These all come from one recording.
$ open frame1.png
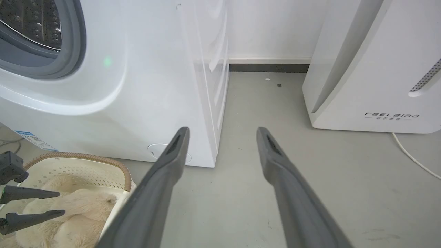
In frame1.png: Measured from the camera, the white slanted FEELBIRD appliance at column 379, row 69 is 13.8 inches away.
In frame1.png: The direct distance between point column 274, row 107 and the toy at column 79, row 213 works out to 24.8 inches.
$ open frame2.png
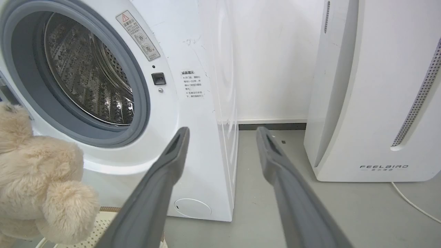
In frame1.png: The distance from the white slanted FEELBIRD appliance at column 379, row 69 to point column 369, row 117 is 7.2 inches.
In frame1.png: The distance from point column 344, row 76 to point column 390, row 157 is 12.2 inches.
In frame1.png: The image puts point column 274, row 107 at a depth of 25.5 inches.
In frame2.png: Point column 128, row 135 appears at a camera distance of 15.7 inches.
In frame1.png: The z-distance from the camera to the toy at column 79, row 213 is 12.6 inches.
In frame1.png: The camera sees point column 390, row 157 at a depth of 18.8 inches.
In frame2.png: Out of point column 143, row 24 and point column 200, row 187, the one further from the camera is point column 200, row 187.
